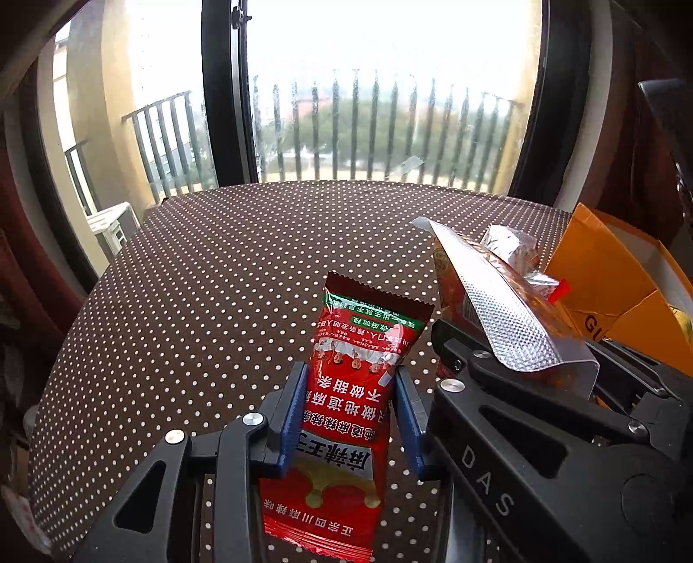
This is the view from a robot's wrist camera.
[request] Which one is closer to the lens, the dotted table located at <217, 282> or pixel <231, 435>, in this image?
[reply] Pixel <231, 435>
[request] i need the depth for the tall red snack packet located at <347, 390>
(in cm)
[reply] 10.5 centimeters
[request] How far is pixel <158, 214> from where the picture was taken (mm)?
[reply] 397 millimeters
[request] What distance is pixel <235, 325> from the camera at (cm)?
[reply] 23.9 centimeters
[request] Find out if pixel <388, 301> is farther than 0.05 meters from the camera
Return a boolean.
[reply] True
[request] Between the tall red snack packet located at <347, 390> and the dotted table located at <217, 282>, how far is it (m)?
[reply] 0.233 meters
